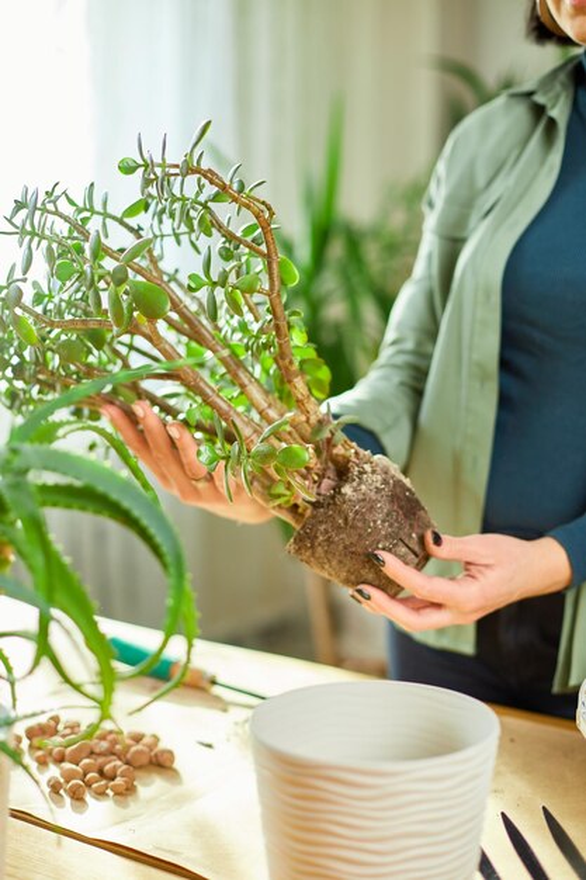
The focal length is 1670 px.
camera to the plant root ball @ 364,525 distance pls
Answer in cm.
That's 148cm.
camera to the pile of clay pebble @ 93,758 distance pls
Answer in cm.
That's 146cm.
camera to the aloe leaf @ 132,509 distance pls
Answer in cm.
That's 107cm.
